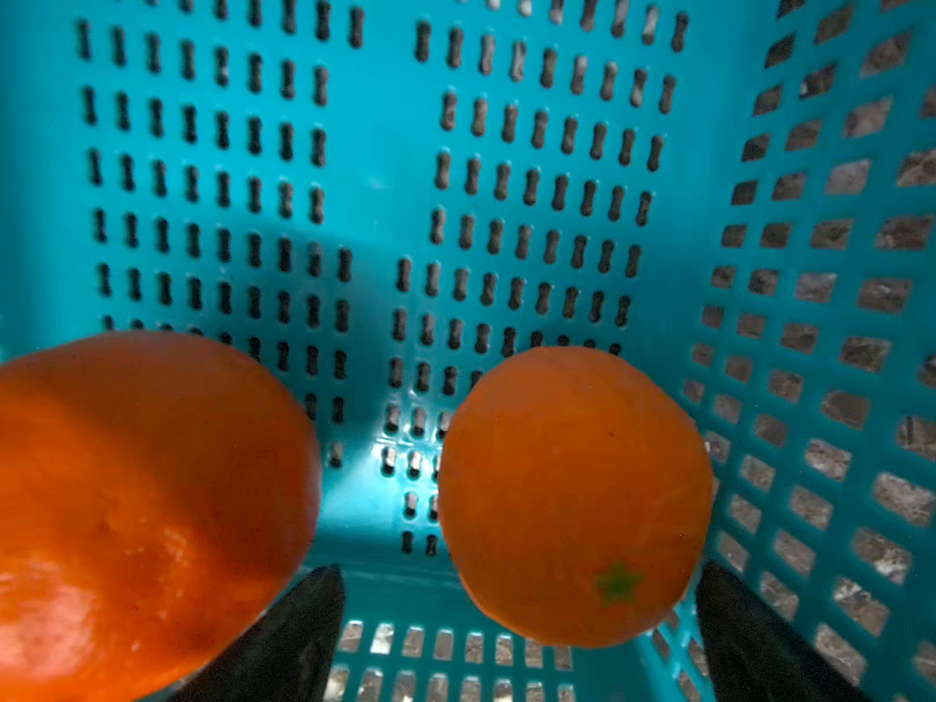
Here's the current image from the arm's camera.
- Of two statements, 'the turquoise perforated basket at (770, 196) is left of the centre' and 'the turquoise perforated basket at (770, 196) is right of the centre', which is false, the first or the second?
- The first.
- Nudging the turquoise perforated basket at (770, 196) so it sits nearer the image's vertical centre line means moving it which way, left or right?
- Left.
